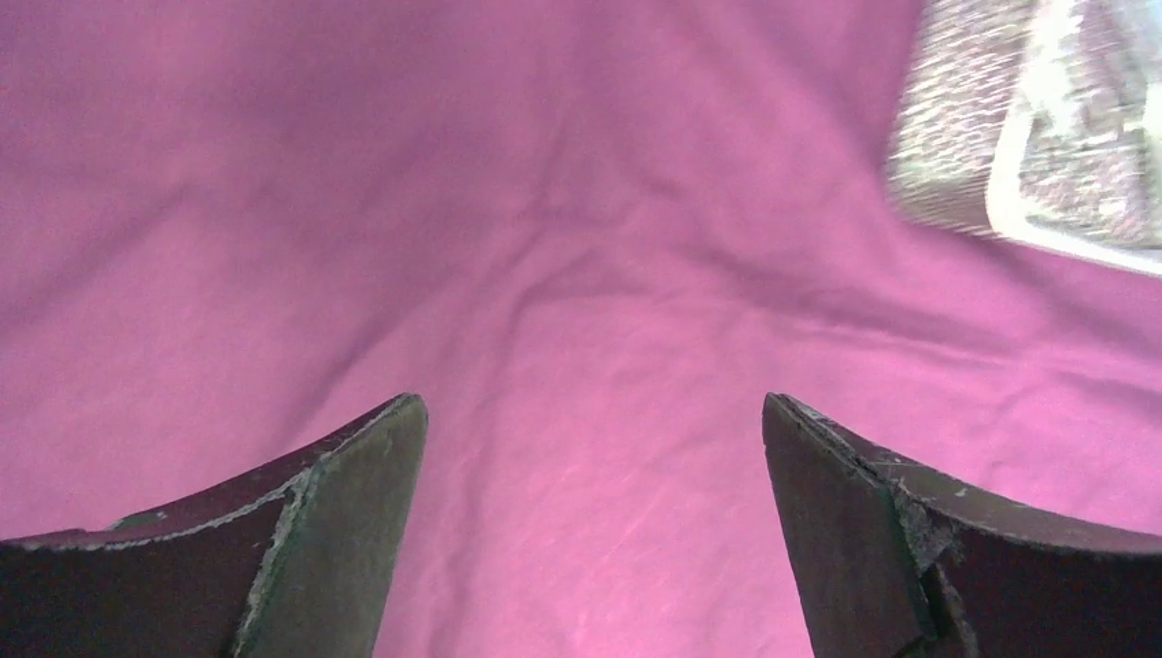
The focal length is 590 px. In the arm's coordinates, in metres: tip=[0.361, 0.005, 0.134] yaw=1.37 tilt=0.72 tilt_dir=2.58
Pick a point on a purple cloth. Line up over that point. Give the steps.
Purple cloth: at (522, 209)
Spot straight below the gripper: (512, 322)
Offset right in the picture: about 0.005 m
Offset up in the picture: about 0.048 m
Picture right, in the arm's axes = (cos(yaw), sin(yaw)) = (cos(1.37), sin(1.37)) = (0.199, 0.980)
Picture up, in the arm's axes = (-sin(yaw), cos(yaw)) = (-0.980, 0.199)
Move = offset right * picture right + offset up * picture up = 0.005 * (0.199, 0.980) + 0.048 * (-0.980, 0.199) = (-0.046, 0.014) m
New position = tip + move = (0.361, 0.005) + (-0.046, 0.014) = (0.315, 0.019) m
Length of the move = sqrt((-0.046)^2 + 0.014^2) = 0.048 m
Lined up before the move (within 0.02 m)? 0.048 >= 0.02, so no
